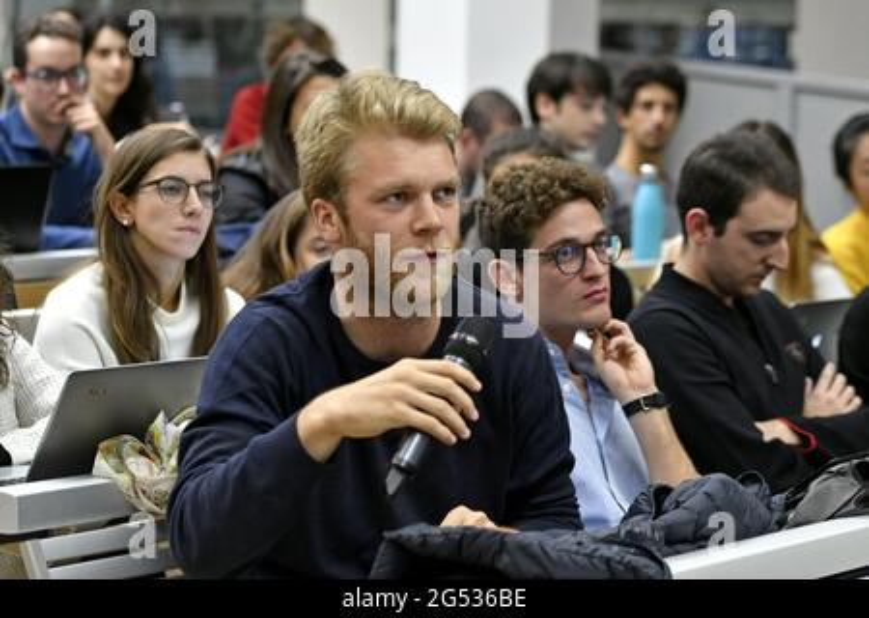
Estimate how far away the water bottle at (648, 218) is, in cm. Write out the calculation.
Opposite edges: (649, 163), (647, 261)
Actual size ≈ 31.3 cm
Size in the image = √((649 - 647)² + (261 - 163)²) = 98 px
Focal length ≈ 3160 px
Distance = focal length · actual size / size in the image = 3160 · 31.3 / 98 = 1009.3 cm
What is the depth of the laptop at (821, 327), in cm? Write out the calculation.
Opposite edges: (826, 301), (826, 361)
Actual size ≈ 15.2 cm
Size in the image = 361 - 301 = 60 px
Distance = focal length · actual size / size in the image = 3160 · 15.2 / 60 = 800.5 cm
